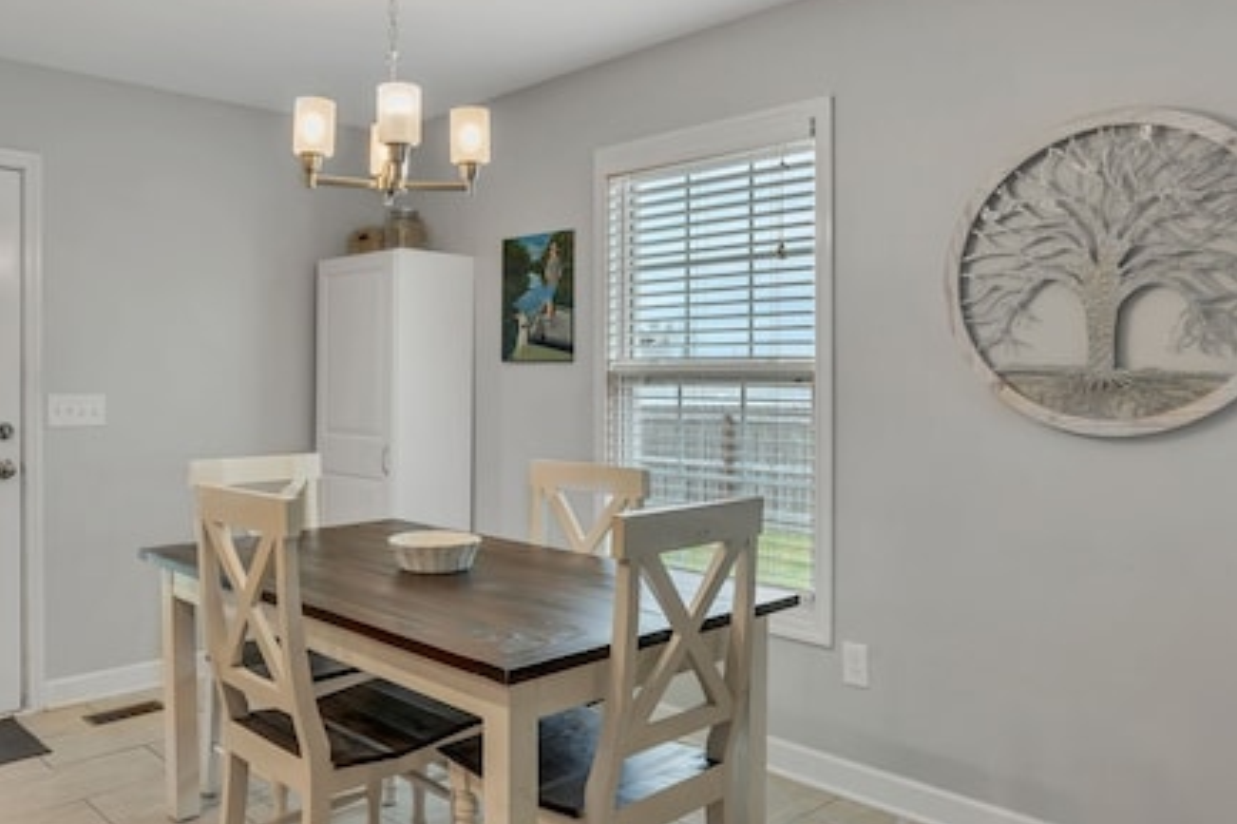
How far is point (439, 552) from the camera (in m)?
2.400
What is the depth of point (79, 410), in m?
3.863
